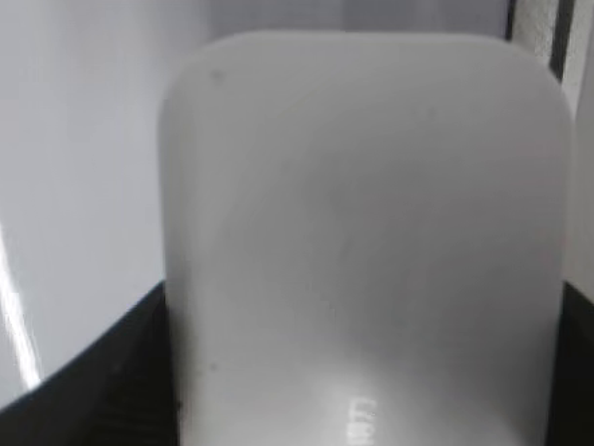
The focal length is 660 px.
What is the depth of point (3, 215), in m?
0.18
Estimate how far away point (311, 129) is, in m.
0.10
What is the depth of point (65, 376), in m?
0.09
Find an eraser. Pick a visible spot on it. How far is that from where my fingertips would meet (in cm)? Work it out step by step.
Where the fingertips would meet: at (359, 320), depth ≈ 12.1 cm
Eraser: at (364, 288), depth ≈ 9.9 cm
Ahead = object depth - fingertip depth = 9.9 - 12.1 = -2.2 cm
Right of the fingertips ≈ 0.1 cm
Down from the fingertips ≈ -0.9 cm
Total distance = √(ahead² + right² + down²) = √((-2.2)² + 0.1² + (-0.9)²) = 2.4 cm
